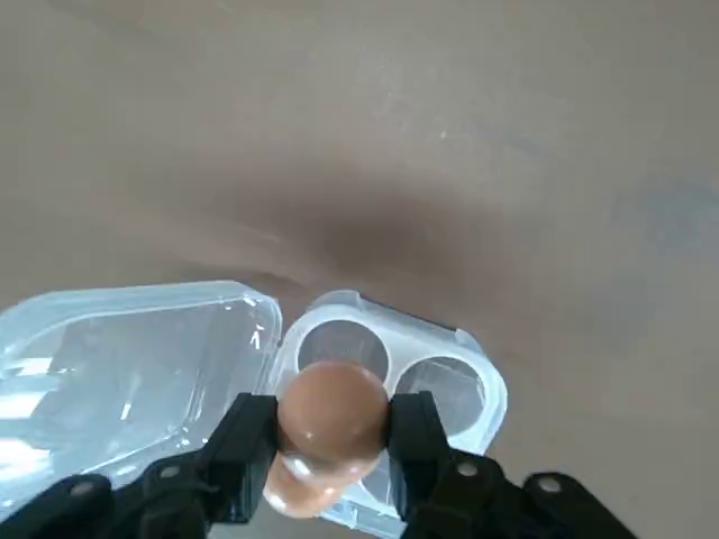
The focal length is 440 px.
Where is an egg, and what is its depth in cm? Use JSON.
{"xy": [333, 412], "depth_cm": 12.9}
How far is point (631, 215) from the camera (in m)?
0.202
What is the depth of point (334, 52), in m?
0.192
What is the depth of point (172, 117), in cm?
20.3
